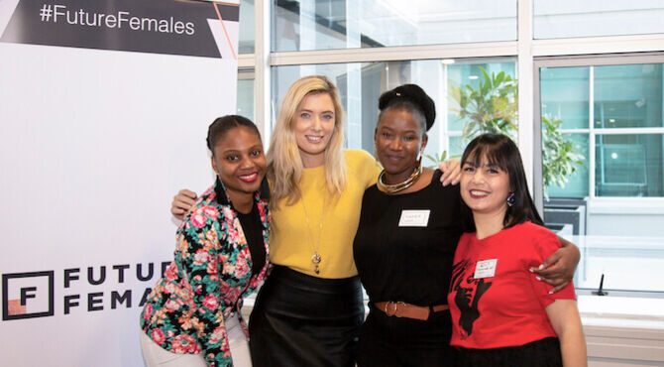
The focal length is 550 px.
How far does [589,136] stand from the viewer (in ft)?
12.0

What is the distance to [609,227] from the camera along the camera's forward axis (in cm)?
366

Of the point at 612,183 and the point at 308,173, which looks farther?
the point at 612,183

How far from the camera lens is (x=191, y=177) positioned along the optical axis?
8.85ft

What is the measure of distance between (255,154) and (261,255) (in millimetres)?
370

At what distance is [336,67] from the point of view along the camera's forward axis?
4074mm

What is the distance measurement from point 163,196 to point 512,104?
236cm

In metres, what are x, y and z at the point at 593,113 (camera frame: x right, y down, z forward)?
(1.75, -0.47, 3.65)

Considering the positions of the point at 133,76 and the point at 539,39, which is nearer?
the point at 133,76

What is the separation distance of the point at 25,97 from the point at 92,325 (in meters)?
1.06

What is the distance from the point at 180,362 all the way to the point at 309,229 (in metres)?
0.66

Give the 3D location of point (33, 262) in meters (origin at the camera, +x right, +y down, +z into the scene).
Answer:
(-1.29, 0.34, 2.36)

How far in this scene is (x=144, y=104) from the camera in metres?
2.57

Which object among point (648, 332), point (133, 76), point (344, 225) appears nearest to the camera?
point (344, 225)

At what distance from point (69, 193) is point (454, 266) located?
1.69m

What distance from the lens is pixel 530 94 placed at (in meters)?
3.58

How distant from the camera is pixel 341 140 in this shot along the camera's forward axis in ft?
7.49

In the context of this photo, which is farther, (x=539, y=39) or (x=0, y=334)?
(x=539, y=39)

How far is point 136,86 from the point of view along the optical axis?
255 cm

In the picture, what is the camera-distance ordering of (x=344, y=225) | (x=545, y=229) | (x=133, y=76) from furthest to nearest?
(x=133, y=76) > (x=344, y=225) > (x=545, y=229)

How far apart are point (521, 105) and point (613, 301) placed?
142cm

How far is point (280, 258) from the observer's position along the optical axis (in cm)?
212

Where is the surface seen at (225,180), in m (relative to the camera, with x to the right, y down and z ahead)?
(-0.37, -0.01, 1.90)
